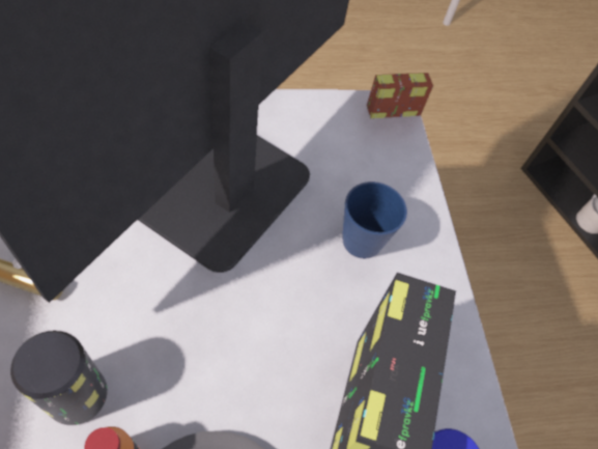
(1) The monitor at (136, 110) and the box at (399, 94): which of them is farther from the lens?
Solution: box
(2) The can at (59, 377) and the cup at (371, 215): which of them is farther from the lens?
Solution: cup
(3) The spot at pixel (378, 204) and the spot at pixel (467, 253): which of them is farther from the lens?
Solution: spot at pixel (467, 253)
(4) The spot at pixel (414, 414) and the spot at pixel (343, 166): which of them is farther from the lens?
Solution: spot at pixel (343, 166)
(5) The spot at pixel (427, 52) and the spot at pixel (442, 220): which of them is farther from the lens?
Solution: spot at pixel (427, 52)
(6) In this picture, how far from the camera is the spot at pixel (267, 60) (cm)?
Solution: 65.8
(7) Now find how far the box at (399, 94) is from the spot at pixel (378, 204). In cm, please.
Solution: 21.3
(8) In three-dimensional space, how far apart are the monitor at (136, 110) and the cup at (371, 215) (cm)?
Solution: 37.4
